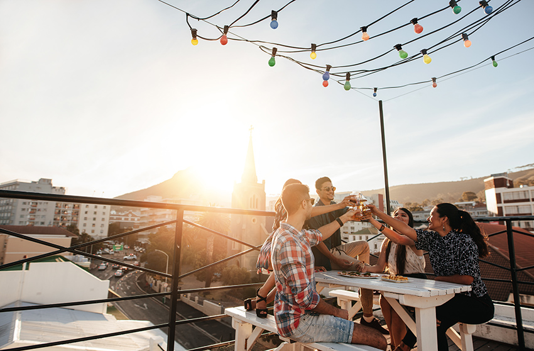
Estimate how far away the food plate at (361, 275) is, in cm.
236.6
